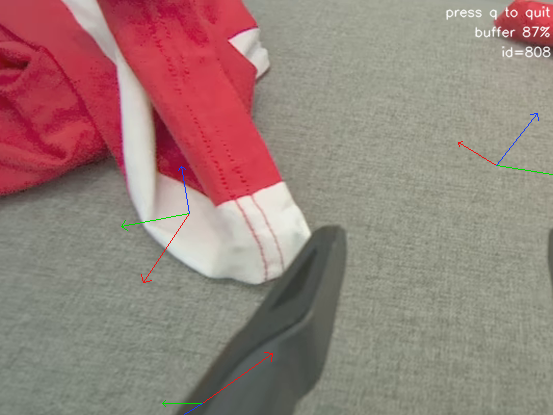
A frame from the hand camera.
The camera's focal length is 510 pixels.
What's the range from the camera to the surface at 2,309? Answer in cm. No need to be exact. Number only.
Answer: 18
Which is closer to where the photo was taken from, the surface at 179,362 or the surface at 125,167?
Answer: surface at 179,362
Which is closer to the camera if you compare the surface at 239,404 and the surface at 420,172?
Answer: surface at 239,404
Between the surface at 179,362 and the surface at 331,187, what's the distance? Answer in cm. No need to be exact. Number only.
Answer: 8
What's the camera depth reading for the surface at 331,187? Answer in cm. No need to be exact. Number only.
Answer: 20
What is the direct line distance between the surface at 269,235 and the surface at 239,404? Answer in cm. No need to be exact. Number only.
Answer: 9
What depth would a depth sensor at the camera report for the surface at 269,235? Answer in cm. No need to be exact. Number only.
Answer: 16
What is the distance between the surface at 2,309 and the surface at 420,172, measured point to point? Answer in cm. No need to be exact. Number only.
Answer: 15
